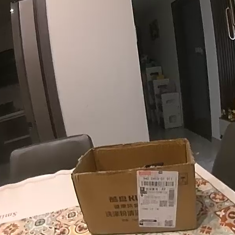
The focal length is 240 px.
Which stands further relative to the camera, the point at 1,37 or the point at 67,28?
the point at 1,37

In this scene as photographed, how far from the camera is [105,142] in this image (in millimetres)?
1728

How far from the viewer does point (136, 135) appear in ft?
5.76

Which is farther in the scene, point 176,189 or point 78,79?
point 78,79

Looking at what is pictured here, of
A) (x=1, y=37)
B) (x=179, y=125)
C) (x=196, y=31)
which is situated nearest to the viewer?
(x=196, y=31)

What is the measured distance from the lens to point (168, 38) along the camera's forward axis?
149.69 inches

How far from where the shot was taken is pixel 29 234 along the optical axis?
511 millimetres

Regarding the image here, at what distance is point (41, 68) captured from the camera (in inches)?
64.42

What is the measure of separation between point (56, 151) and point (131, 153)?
0.46m

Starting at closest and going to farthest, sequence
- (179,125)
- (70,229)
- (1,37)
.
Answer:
1. (70,229)
2. (1,37)
3. (179,125)

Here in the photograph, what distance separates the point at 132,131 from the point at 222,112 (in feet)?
4.69

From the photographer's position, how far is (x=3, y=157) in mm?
3395

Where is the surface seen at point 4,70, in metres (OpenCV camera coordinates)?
(-1.746, -0.806, 3.450)

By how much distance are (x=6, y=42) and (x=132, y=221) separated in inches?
144.53

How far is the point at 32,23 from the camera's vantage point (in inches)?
64.80

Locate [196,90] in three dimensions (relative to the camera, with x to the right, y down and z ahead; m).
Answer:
(1.092, -0.416, 3.284)

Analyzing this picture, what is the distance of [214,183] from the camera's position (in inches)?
23.10

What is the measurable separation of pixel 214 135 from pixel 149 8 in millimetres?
2685

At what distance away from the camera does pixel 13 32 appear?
1736 mm

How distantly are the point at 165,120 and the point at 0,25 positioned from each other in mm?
3069

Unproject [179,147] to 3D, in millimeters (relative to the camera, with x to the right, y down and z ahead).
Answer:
(140, 66, 531)

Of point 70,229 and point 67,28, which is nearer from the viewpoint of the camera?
point 70,229

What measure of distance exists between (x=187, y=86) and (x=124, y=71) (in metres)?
2.15
